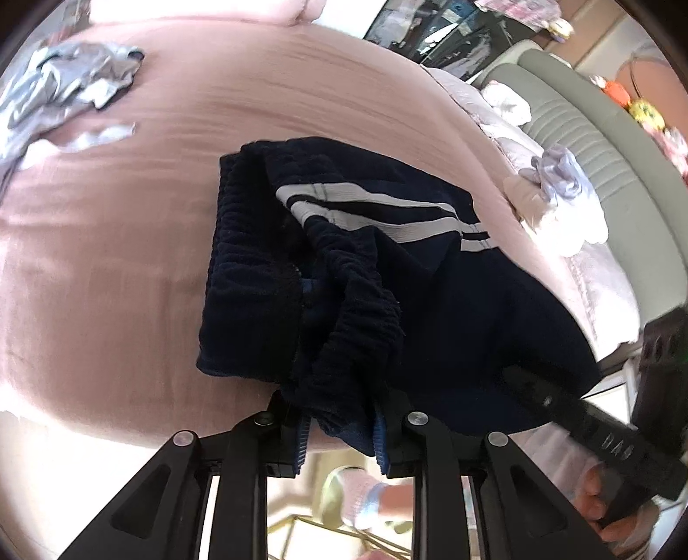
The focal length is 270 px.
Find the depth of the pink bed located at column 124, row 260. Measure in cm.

around 9.4 centimetres

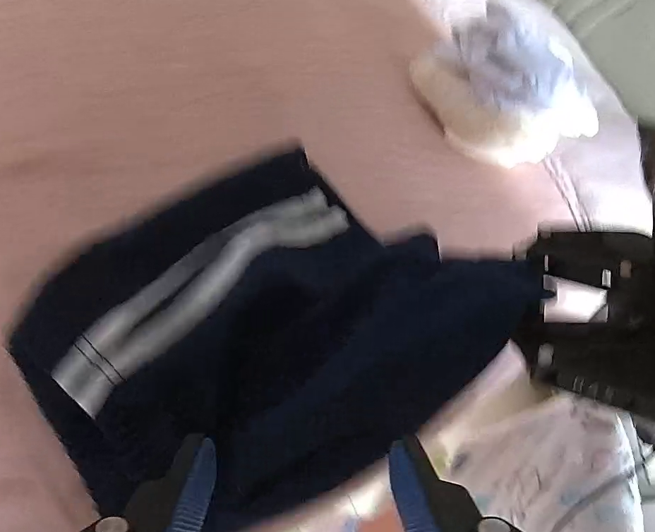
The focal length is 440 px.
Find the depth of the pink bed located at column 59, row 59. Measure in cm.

around 25.2 centimetres

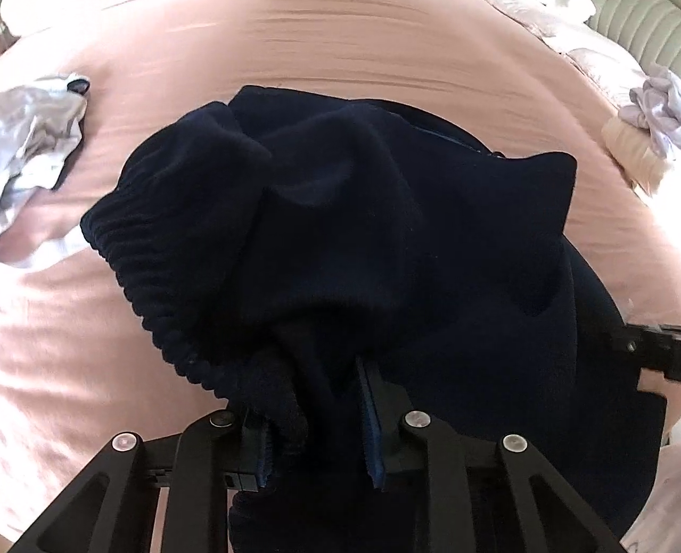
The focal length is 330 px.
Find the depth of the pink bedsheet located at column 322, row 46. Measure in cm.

around 30.9 centimetres

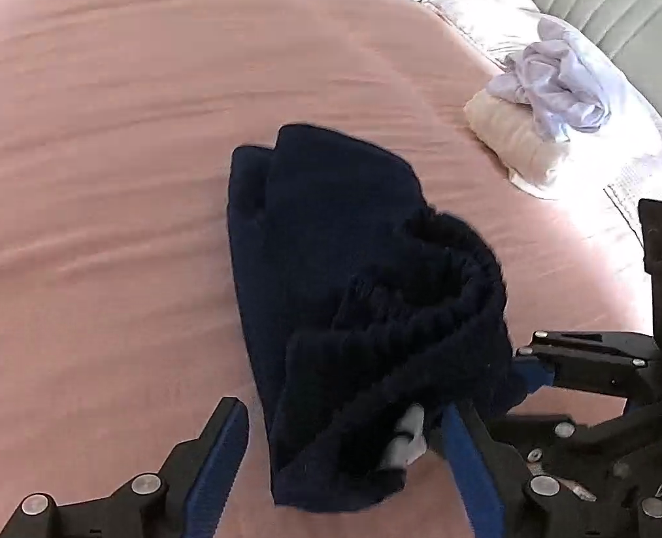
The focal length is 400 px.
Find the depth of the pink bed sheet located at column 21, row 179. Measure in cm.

around 18.4 centimetres

